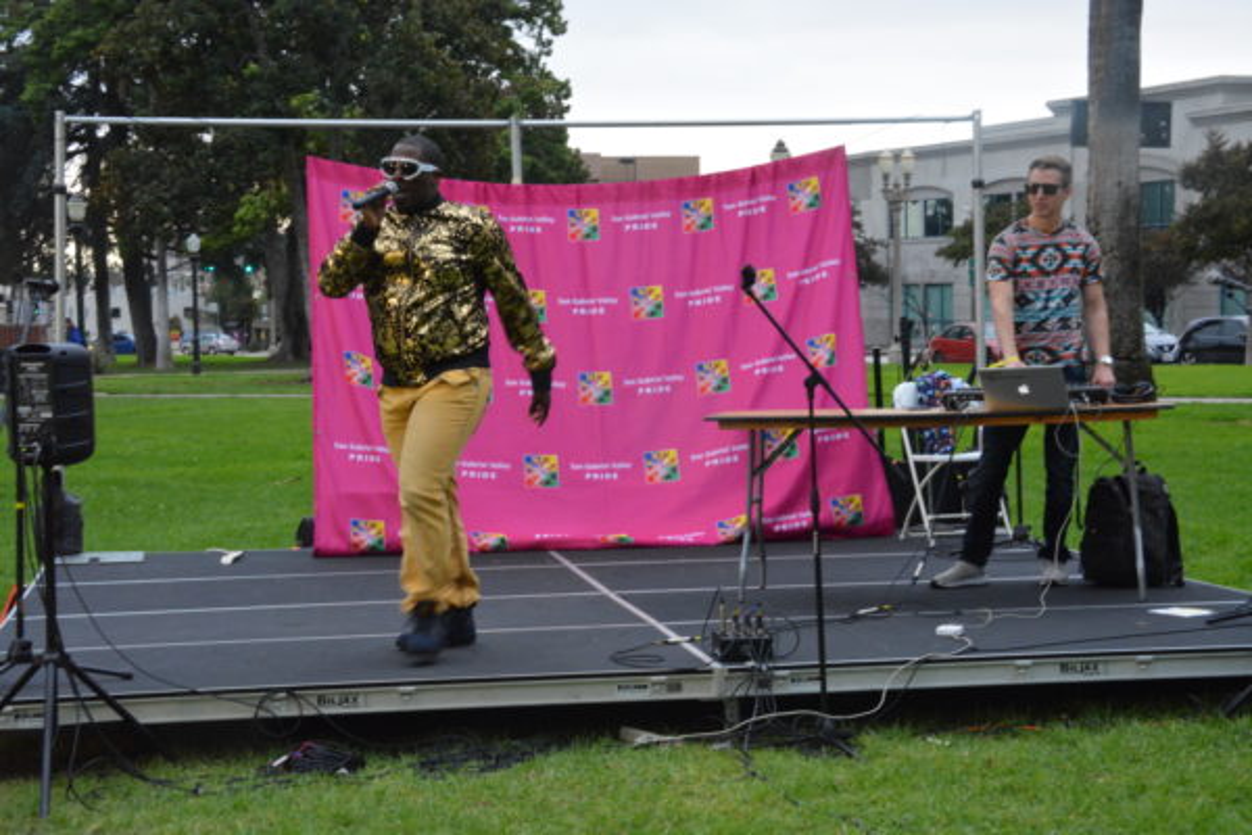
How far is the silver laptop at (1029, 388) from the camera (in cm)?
667.2
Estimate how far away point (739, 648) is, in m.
5.742
